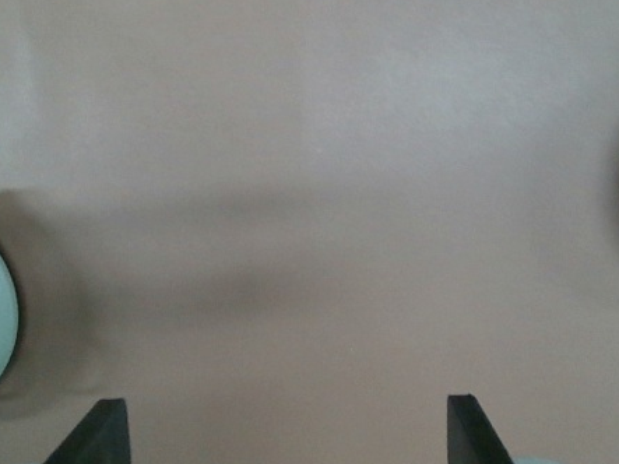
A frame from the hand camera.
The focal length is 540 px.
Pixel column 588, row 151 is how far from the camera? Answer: 52.3 centimeters
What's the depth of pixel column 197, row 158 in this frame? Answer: 56.1 centimeters
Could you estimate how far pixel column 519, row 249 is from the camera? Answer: 54.7 centimeters
